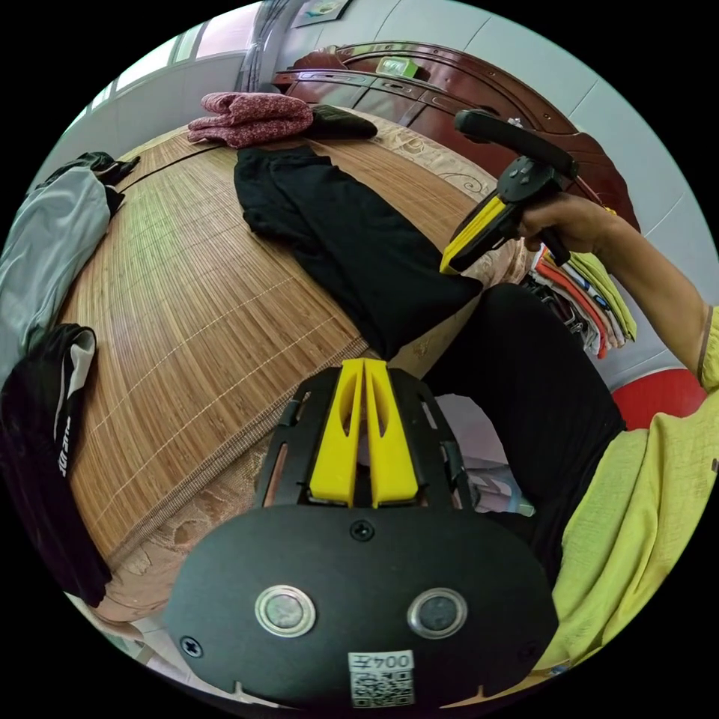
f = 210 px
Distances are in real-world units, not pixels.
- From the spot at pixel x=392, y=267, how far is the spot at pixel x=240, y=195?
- The spot at pixel x=392, y=267 and the spot at pixel x=240, y=195 are 27.8 cm apart.
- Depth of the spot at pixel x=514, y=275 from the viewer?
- From the lens, the spot at pixel x=514, y=275 is about 48.8 cm away.
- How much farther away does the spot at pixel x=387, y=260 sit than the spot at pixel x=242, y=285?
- Relative to the spot at pixel x=242, y=285, the spot at pixel x=387, y=260 is further back by 4.2 cm.
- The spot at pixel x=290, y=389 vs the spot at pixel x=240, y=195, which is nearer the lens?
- Of the spot at pixel x=240, y=195 and the spot at pixel x=290, y=389, the one nearer the lens is the spot at pixel x=290, y=389.
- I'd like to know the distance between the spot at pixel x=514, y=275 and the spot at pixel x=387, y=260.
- The spot at pixel x=514, y=275 and the spot at pixel x=387, y=260 are 49.9 cm apart.
